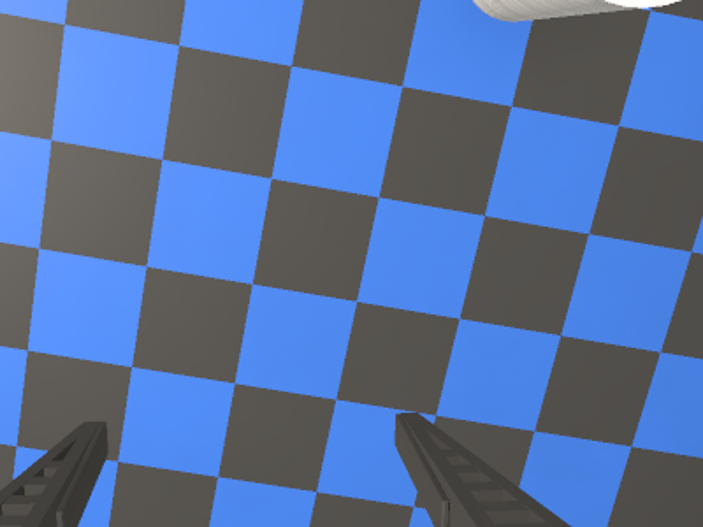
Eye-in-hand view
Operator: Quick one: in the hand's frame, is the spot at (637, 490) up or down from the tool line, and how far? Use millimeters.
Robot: In the wrist view, the vertical jog that puts the tool tip in line with the spot at (637, 490) is 133mm down.
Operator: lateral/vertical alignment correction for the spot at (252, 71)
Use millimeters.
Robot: The sideways and vertical offset from the gripper's axis to the spot at (252, 71) is 3mm right and 96mm up.
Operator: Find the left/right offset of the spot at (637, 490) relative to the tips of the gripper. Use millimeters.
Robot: The lateral offset of the spot at (637, 490) from the gripper fingertips is 220mm right.
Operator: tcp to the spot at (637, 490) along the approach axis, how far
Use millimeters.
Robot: Moving straight along its axis, the tool tip reaches the level of the spot at (637, 490) after 207mm.
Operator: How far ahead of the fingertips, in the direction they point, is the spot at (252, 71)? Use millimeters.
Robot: Depth-wise, along the approach, the spot at (252, 71) lies in front of the fingers by 204mm.
